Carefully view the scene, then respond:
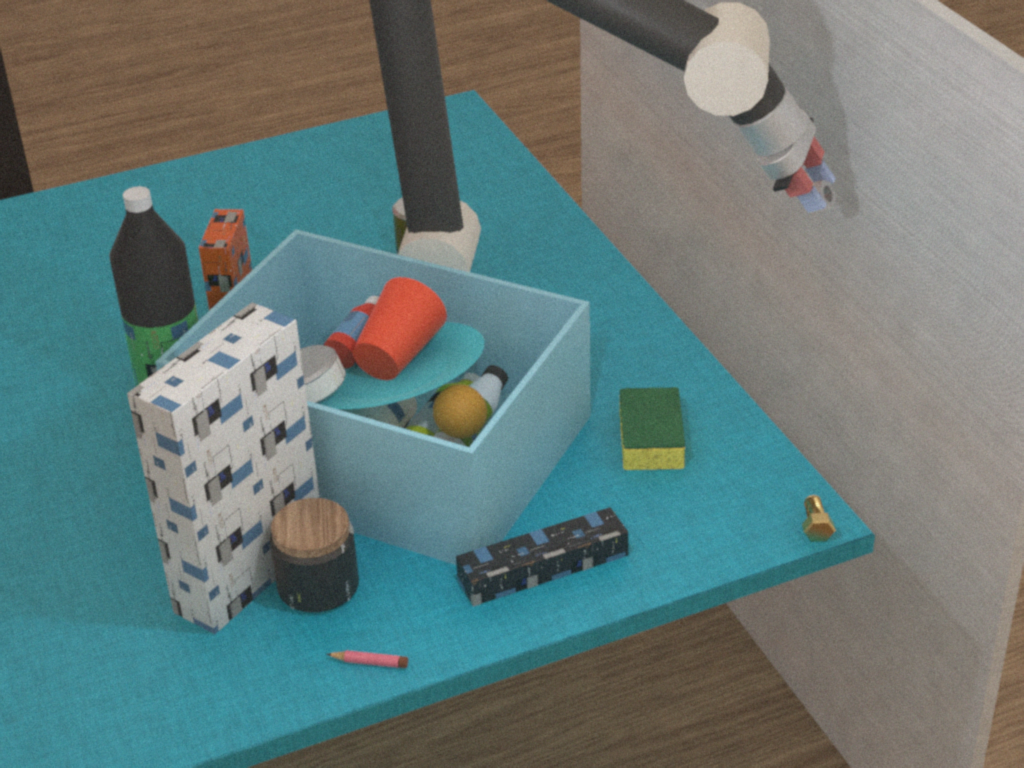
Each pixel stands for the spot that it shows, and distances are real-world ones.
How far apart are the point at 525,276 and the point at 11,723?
0.94m

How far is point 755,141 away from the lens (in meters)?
2.01

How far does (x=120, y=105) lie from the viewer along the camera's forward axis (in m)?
4.38

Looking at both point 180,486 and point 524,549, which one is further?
point 524,549

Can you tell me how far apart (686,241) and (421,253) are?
64.3 centimetres

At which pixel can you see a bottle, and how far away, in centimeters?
(150, 283), 200.1 centimeters

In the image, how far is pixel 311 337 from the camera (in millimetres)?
2259

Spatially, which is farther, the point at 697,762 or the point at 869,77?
the point at 697,762

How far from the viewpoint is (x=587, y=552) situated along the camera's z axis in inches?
74.76

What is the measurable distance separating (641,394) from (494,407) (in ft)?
0.61

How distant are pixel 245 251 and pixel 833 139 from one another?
0.76m

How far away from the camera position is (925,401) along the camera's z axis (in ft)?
7.04

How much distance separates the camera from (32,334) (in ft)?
7.56

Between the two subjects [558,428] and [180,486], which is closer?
[180,486]

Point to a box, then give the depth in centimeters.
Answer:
(542, 556), 187.9 centimeters

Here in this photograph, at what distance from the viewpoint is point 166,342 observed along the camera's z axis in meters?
2.05

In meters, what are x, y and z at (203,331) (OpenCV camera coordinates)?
(-0.358, -0.061, 2.021)

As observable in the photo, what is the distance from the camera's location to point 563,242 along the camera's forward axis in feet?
8.00

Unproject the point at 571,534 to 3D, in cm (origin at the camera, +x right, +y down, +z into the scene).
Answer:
(6.5, 16.5, 190.6)
